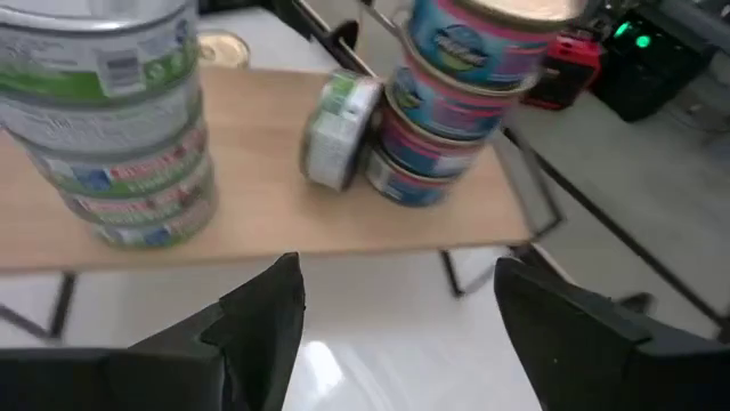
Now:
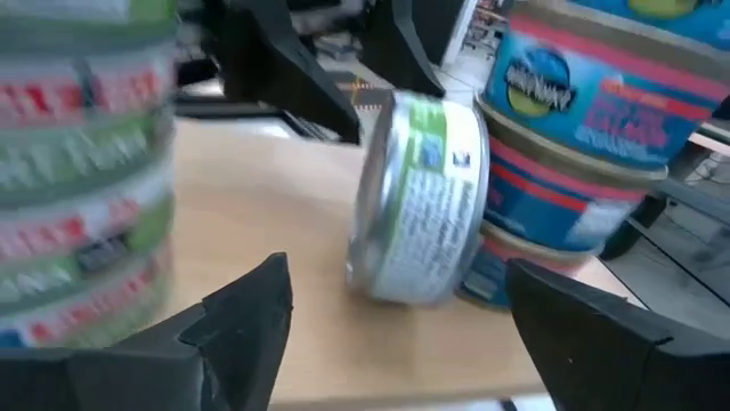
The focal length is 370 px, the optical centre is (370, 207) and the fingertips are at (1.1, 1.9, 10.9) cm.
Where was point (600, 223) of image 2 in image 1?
[450, 164]
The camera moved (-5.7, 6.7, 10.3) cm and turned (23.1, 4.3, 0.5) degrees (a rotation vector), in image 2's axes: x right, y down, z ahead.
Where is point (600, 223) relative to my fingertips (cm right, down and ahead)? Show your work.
In image 1: (450, 164)
Lens distortion: small
Corrected for the turn = (450, 164) rotated by (-23.1, -4.3, -0.5) degrees = (424, 315)
Shift in x = 424 − 600 = -176 px
Pixels from centre = 424 − 370 = 54 px
Depth = (focal length × move right − pixels from centre × move ahead) ÷ shift = (370 × (-5.7) − 54 × 10.3) ÷ (-176) = (-2109 − 556.2) ÷ (-176) = -2665.2 ÷ (-176) = 15.1 cm
Right of the camera = (x − centre x) × depth ÷ focal length = (600 − 370) × 15.1 ÷ 370 = 9.4 cm
Down from the camera = (y − centre y) × depth ÷ focal length = (223 − 207) × 15.1 ÷ 370 = 0.7 cm
Offset = (right, down, depth) − fingertips = (9.4, 0.7, 15.1) − (1.1, 1.9, 10.9) = (8.3, -1.2, 4.2) cm
Would the fingertips close on that exact spot? no
